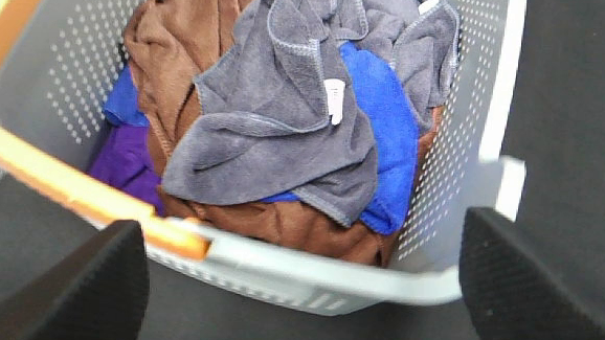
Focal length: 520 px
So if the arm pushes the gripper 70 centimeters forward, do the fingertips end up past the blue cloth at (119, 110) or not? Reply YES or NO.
YES

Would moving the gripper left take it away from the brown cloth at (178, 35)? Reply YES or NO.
NO

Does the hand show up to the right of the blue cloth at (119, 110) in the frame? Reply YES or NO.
YES

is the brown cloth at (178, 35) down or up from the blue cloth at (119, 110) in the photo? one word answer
Up

